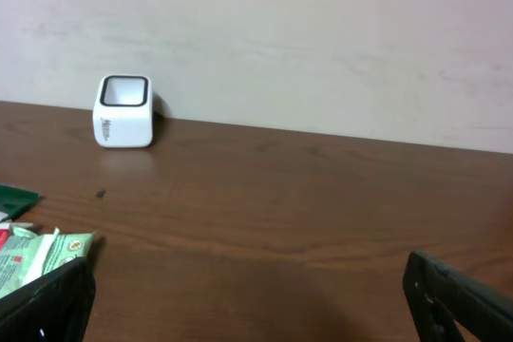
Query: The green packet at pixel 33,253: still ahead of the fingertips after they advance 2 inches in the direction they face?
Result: yes
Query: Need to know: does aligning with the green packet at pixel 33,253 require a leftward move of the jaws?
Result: yes
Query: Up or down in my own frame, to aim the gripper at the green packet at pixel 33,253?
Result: down
